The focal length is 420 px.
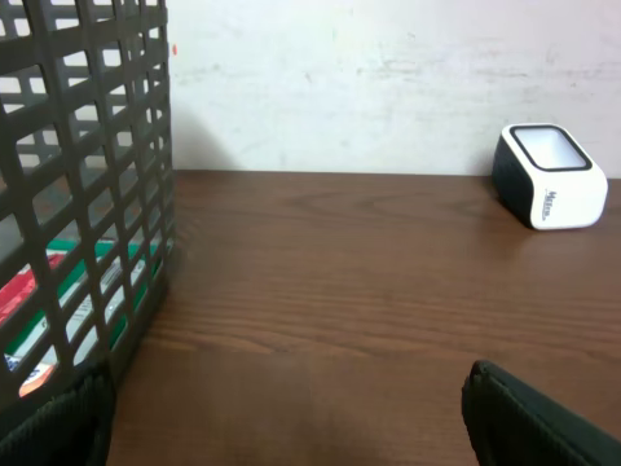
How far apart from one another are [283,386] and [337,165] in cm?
39.0

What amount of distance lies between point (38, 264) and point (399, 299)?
0.287 meters

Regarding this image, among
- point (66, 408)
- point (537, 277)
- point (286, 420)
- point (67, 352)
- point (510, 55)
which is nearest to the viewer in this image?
point (66, 408)

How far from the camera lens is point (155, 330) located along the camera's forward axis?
34.0 centimetres

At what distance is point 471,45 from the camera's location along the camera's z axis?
0.537 meters

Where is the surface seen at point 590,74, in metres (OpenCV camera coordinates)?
(0.359, -0.204, 0.550)

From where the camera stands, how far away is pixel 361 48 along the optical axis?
0.541 m

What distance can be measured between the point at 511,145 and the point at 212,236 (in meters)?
0.363

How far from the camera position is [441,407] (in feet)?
0.933

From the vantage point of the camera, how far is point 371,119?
58.6 cm

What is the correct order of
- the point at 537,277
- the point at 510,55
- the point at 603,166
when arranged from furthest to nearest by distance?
the point at 603,166
the point at 510,55
the point at 537,277

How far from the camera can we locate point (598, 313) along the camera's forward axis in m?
0.366

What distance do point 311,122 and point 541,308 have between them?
1.212 feet

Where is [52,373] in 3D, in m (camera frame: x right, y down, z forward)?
(-0.127, 0.069, 0.200)

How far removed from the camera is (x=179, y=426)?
0.266m

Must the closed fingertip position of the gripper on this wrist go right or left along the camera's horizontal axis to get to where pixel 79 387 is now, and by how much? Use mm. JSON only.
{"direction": "left", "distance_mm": 39}

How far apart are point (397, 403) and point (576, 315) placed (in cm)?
19.2

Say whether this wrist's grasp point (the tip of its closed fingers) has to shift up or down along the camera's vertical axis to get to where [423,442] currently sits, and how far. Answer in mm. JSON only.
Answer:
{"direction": "down", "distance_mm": 96}

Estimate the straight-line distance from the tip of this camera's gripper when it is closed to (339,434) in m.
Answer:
0.196

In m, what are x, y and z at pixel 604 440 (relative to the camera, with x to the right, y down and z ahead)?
(0.043, 0.031, 0.063)

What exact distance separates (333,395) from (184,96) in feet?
1.508

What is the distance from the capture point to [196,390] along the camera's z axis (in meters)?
0.291

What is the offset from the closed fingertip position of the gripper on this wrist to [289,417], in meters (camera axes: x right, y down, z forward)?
(-0.010, 0.088, 0.180)

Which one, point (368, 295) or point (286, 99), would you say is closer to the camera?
point (368, 295)

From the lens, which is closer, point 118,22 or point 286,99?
point 118,22

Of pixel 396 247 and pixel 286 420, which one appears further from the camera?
pixel 396 247

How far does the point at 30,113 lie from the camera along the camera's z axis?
152mm
